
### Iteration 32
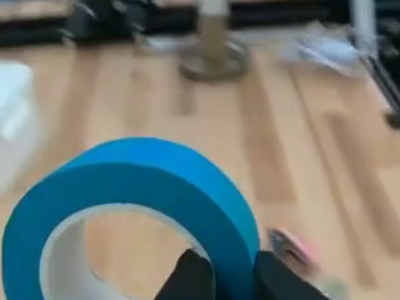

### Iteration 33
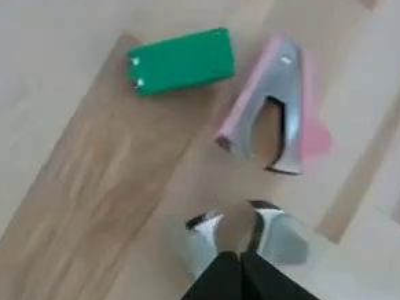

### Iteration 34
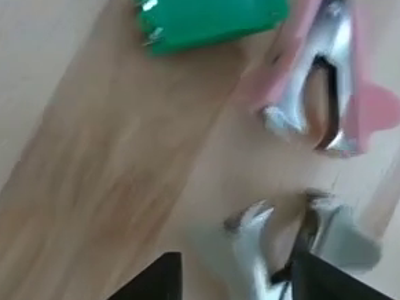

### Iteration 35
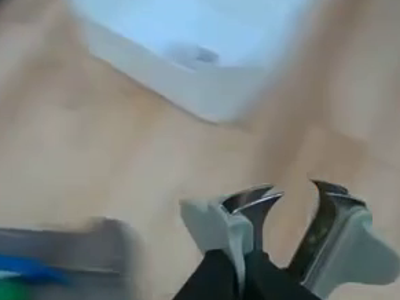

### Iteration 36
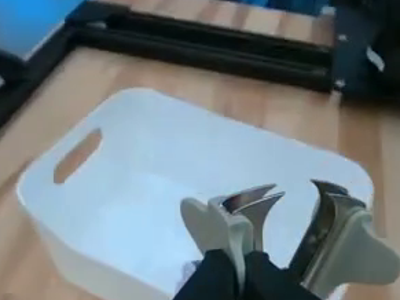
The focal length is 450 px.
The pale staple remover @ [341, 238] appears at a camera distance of 12.7 centimetres.
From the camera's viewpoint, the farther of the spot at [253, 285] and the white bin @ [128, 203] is the white bin @ [128, 203].
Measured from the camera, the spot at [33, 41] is 225.7 centimetres away.
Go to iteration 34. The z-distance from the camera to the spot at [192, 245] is 14.1 centimetres.
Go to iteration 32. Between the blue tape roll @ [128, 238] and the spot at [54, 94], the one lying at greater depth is the spot at [54, 94].
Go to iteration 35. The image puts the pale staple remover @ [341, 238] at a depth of 12.7 centimetres.
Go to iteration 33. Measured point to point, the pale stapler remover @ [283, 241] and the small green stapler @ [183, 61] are 7.8 centimetres apart.
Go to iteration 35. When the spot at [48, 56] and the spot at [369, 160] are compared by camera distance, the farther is the spot at [48, 56].
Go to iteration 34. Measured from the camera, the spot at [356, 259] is 13.5 centimetres away.
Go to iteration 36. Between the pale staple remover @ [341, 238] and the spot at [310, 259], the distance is 1.1 centimetres.
